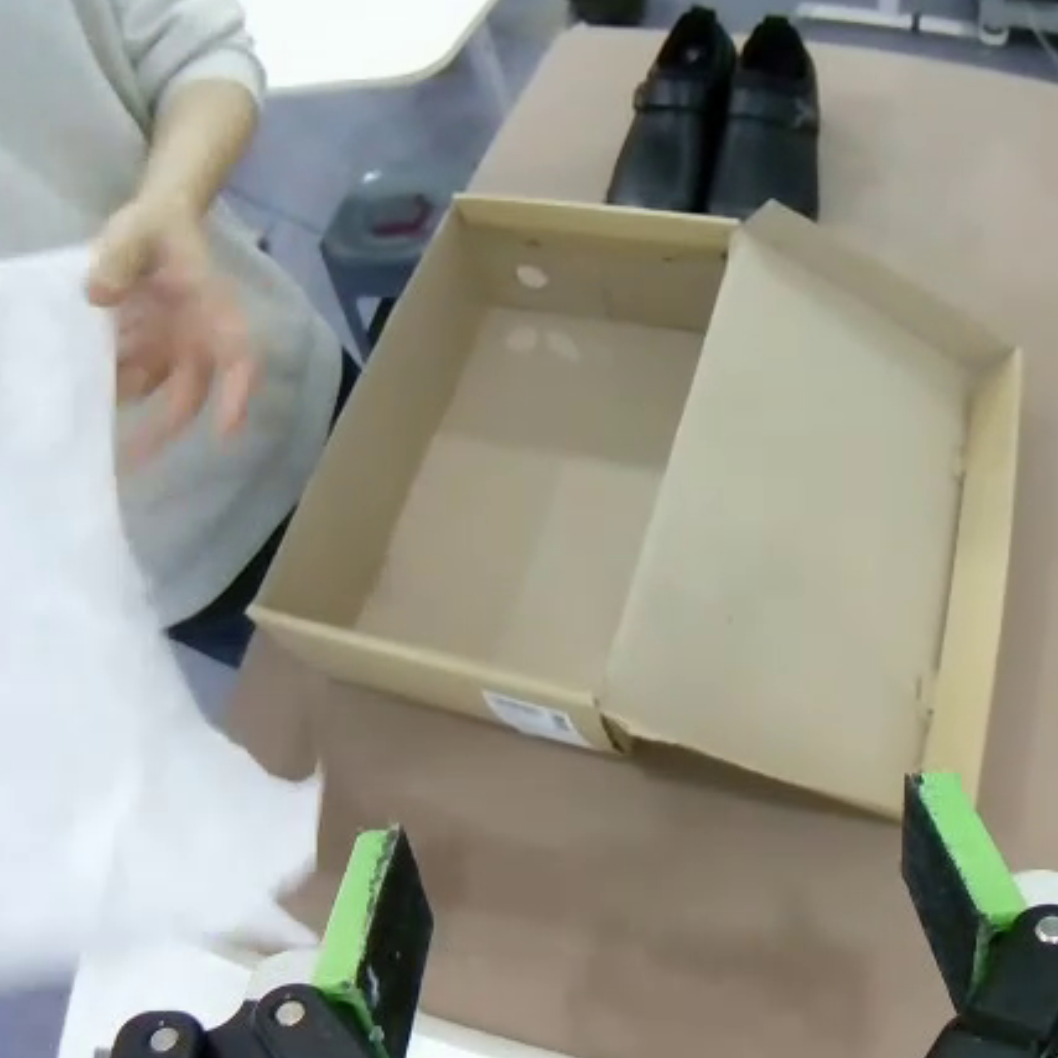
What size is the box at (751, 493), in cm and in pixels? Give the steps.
True size ≈ 43.5 cm
Endpoints: (350, 403), (1008, 551)
Size in the image = √((1008 − 350)² + (551 − 403)²) = 674 px
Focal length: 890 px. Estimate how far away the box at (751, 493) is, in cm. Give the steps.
Depth = focal length × true size ÷ size in the image = 890 × 43.5 ÷ 674 = 57.4 cm
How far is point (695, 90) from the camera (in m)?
0.692
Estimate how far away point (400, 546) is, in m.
0.618
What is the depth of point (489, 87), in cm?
116.9
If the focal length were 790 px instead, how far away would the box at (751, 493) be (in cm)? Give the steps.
Depth = focal length × true size ÷ size in the image = 790 × 43.5 ÷ 674 = 51.0 cm
